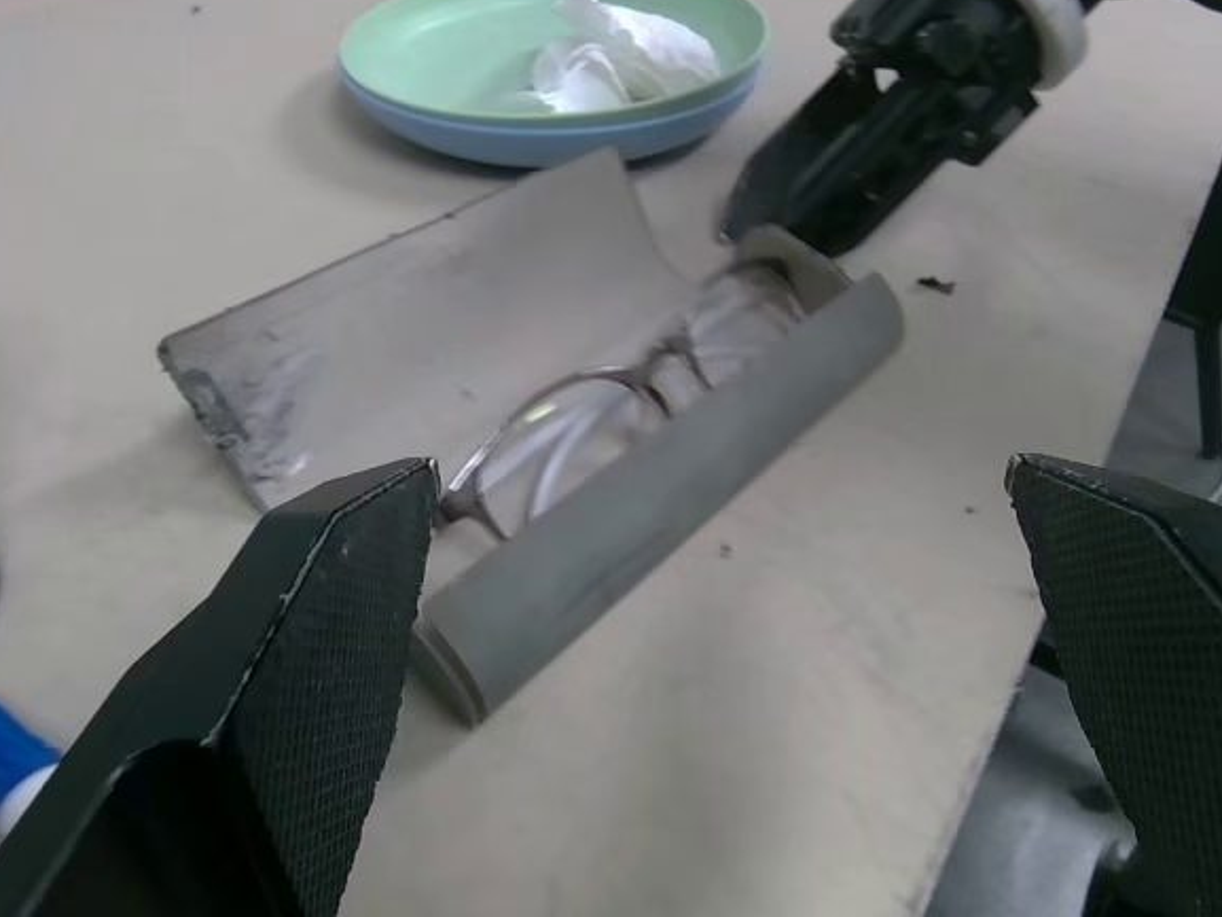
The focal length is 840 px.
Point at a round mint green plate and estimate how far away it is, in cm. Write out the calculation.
Location: (447, 49)
Endpoints: (342, 46), (763, 46)
Size in pixels = 763 − 342 = 421 px
Actual size ≈ 17.6 cm
Depth = focal length × actual size / size in pixels = 840 × 17.6 / 421 = 35.1 cm
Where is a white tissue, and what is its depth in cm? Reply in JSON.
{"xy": [621, 58], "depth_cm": 33.8}
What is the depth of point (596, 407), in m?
0.220
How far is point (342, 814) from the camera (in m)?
0.073
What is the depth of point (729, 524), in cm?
20.4
